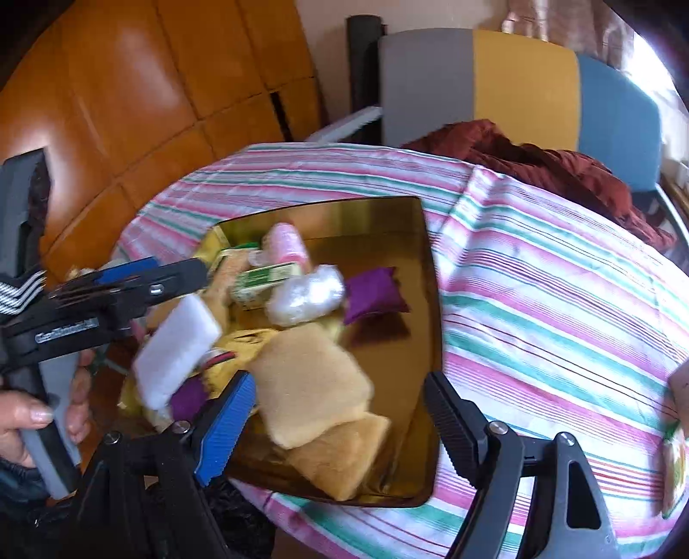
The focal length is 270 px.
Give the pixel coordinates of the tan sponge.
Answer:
(314, 382)

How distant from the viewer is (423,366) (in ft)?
0.674

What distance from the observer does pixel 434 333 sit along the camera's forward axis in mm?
203

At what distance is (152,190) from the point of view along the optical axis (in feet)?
2.349

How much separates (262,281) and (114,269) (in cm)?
14.7

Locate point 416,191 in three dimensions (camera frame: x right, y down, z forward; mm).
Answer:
(116, -163, 360)

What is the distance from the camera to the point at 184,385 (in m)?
0.189

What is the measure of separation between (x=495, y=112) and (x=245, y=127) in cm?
99.2

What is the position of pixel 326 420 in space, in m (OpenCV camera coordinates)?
(-0.007, 0.070, 0.142)

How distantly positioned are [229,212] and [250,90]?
34.00 inches

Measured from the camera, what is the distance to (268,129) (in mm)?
1020

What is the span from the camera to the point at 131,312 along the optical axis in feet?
0.296

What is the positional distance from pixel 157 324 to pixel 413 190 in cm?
37.6

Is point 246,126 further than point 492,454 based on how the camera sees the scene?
Yes

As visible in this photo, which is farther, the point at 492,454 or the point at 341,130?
the point at 341,130

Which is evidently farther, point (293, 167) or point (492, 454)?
point (293, 167)

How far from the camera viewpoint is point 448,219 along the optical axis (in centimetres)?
30.5

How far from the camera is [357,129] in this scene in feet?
2.597
